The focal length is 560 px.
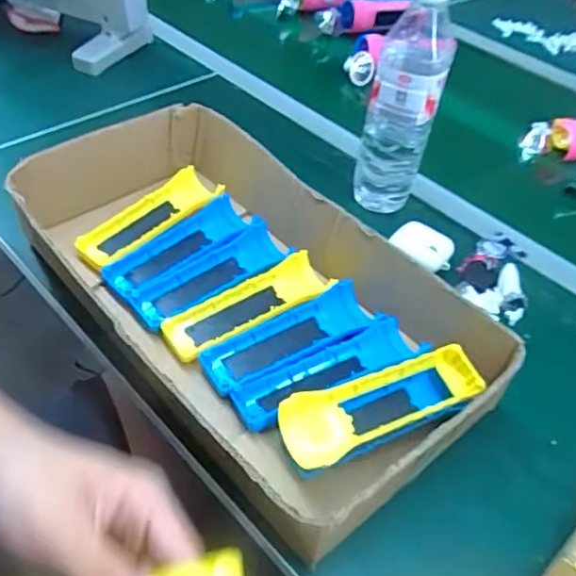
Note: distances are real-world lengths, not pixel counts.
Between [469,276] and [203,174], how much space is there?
302 millimetres

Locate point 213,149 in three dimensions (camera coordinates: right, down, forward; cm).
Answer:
(-8.0, -14.4, 59.7)

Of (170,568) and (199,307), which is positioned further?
(199,307)

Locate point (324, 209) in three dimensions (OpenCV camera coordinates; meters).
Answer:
(0.033, -0.070, 0.521)

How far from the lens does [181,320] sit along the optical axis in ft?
1.549

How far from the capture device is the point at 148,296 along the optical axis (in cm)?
49.1

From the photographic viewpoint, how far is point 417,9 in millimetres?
523

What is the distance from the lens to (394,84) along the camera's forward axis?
53.9cm

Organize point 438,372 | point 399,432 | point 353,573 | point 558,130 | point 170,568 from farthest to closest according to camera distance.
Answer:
point 558,130 > point 438,372 > point 399,432 > point 353,573 > point 170,568

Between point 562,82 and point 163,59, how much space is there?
25.87 inches

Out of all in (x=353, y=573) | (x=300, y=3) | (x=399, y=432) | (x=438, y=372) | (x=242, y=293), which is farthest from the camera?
(x=300, y=3)

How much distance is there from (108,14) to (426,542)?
79.0 cm

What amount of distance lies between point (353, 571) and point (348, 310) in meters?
0.224

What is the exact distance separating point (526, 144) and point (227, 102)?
428 millimetres

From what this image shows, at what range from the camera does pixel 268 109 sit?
0.797 m

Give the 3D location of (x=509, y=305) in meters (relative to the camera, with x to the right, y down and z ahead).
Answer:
(0.210, 0.019, 0.540)

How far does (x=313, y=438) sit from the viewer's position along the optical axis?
1.227 feet

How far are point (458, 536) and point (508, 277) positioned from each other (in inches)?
10.57

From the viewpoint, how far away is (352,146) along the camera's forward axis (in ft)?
2.400

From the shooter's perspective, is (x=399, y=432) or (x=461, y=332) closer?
(x=399, y=432)

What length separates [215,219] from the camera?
57.0 centimetres

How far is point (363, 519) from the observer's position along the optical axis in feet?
1.214
